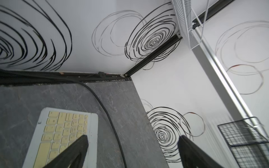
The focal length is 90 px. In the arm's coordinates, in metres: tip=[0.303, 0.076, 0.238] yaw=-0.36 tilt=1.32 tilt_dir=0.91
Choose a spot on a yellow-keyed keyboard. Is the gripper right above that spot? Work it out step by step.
Yellow-keyed keyboard: pixel (62, 128)
Spot straight below the gripper: (54, 156)
Offset right in the picture: about -0.008 m (measured parallel to the ground, though from here the point appears right of the landing spot)
Offset up in the picture: about 0.057 m
Picture right, in the arm's axes = (cos(yaw), sin(yaw)) = (cos(-0.36), sin(-0.36)) = (0.936, -0.352)
Picture up, in the arm's axes = (-sin(yaw), cos(yaw)) = (0.352, 0.936)
Move = offset right * picture right + offset up * picture up = -0.008 * (0.936, -0.352) + 0.057 * (0.352, 0.936) = (0.013, 0.056) m
Target = tip + move = (0.303, 0.076) + (0.013, 0.056) = (0.316, 0.132) m
Distance to move = sqrt(0.013^2 + 0.056^2) = 0.057 m
Lined up (within 0.02 m)? 0.057 >= 0.02, so no
